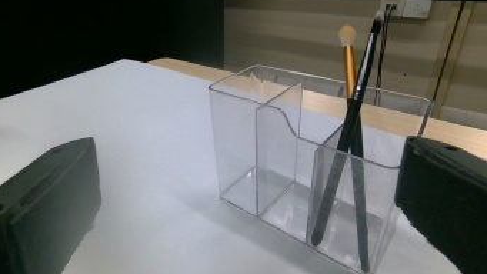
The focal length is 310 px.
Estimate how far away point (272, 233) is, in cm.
22.8
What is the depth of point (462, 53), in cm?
116.4
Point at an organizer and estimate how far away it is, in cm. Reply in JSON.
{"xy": [263, 187], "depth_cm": 22.0}
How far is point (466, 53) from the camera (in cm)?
115.6
